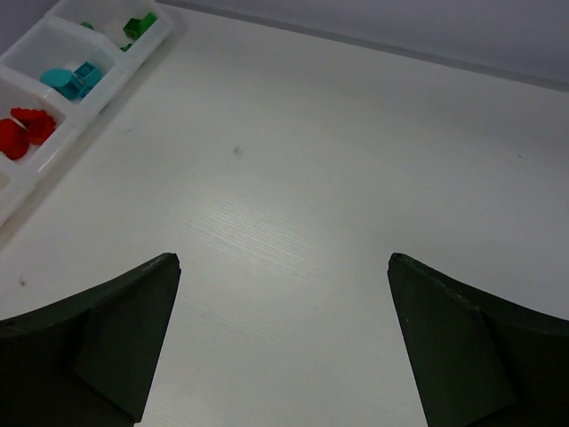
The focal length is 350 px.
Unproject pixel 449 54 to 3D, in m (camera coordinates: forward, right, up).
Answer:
(0.564, 0.273, 0.256)

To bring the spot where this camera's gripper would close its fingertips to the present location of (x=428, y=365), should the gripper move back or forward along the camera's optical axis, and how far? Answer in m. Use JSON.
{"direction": "back", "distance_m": 0.040}

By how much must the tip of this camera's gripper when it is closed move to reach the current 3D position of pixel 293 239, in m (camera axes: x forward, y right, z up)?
(0.315, 0.016, -0.016)

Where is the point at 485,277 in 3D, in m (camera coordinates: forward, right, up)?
(0.414, 0.244, -0.078)

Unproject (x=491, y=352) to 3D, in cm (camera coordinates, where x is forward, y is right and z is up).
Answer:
(7.5, 4.5, -3.0)

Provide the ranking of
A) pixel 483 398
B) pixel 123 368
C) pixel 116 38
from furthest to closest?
pixel 116 38
pixel 123 368
pixel 483 398

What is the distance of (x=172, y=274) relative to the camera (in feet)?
0.483

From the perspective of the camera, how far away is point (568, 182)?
446mm

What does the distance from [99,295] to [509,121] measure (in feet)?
1.856

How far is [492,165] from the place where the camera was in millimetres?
468

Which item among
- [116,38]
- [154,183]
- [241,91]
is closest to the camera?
[154,183]

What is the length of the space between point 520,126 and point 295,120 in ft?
1.047

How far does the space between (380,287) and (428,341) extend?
0.330 m

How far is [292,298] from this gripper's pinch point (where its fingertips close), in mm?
297

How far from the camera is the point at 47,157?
52.5 cm

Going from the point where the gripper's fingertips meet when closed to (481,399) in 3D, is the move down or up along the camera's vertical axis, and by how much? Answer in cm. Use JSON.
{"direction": "down", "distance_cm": 2.2}

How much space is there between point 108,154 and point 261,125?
0.250 metres

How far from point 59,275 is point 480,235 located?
0.566 meters

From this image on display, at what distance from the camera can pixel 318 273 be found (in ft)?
1.449

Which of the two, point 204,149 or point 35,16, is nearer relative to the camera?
point 204,149

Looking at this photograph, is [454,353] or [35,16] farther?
[35,16]

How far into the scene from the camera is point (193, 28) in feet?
2.136

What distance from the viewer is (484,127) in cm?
49.3

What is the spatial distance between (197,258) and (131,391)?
37.0cm

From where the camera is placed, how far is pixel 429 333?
0.106m

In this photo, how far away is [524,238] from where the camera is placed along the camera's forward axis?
1.397 feet

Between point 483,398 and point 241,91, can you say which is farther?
point 241,91
